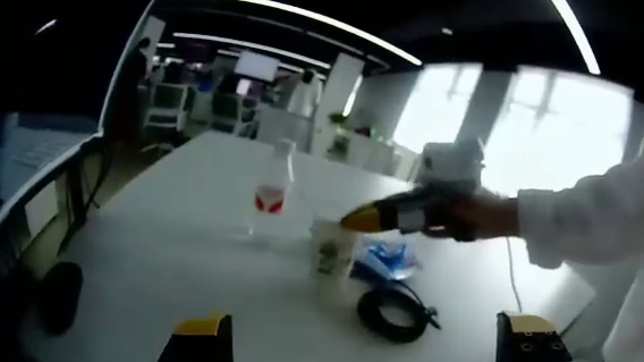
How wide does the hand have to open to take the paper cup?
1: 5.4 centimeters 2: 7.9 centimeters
1
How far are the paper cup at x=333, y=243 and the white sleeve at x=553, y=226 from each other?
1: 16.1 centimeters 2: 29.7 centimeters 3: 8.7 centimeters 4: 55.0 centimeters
2
